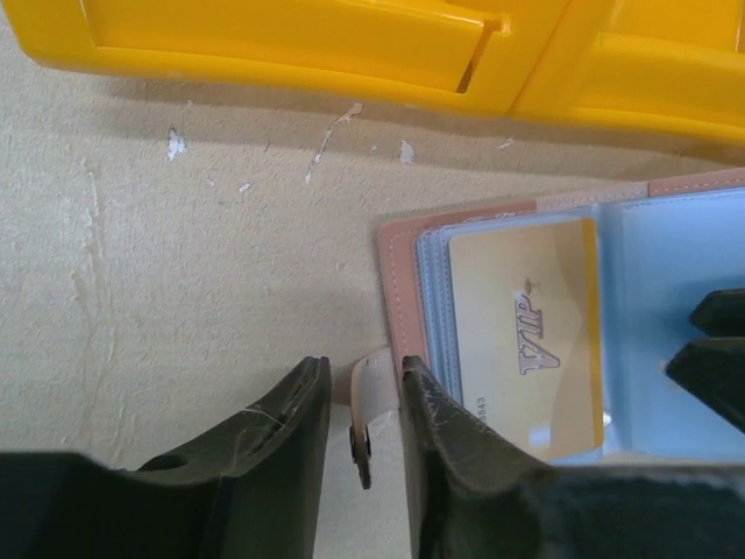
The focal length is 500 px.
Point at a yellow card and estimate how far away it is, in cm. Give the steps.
Position in the image: (525, 268)
Edges: (458, 349), (600, 335)
Span in pixels = √((600 - 458)² + (349 - 335)²) = 143 px
Physical span ≈ 5.2 cm
Depth = focal length × physical span / span in pixels = 500 × 5.2 / 143 = 18.2 cm
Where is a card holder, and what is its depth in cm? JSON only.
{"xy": [686, 245], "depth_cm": 16.6}
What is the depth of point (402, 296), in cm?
16.9
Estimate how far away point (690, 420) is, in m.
0.18
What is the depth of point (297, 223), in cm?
15.8
